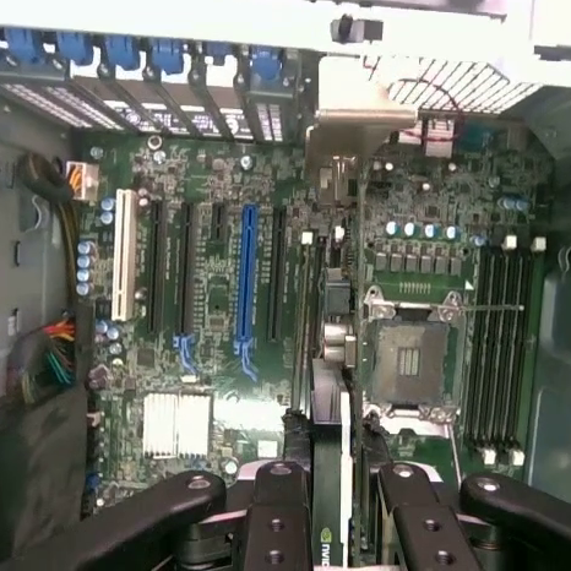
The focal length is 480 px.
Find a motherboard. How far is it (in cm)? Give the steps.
Location: (201, 273)
Endpoints: (97, 321), (531, 319)
Span in pixels = sqrt((531 - 97)**2 + (321 - 319)**2) = 434 px
Actual span ~ 29.9 cm
Depth = focal length * actual span / span in pixels = 480 * 29.9 / 434 = 33.1 cm
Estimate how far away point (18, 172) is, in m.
0.260
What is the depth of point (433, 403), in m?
0.338
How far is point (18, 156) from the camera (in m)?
0.263
